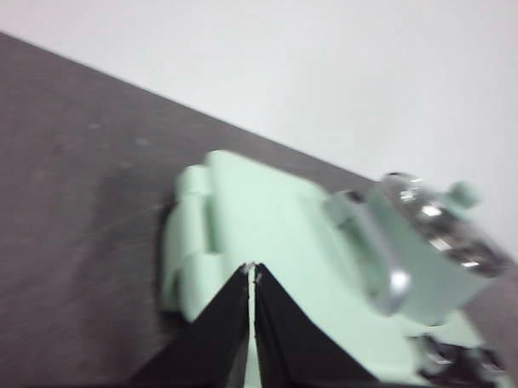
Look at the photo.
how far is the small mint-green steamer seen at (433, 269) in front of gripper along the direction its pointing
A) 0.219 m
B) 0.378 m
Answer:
A)
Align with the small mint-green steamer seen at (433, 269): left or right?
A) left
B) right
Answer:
B)
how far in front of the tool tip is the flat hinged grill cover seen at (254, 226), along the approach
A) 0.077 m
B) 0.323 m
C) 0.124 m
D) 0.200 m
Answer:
D)
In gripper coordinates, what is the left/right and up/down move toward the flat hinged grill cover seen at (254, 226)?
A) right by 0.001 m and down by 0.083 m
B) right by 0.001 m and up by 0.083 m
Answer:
A)
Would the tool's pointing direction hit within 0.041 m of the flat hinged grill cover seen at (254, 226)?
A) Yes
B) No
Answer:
B)
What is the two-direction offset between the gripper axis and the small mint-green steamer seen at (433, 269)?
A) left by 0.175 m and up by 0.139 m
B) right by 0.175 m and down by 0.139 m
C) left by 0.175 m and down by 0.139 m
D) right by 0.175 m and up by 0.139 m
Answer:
B)
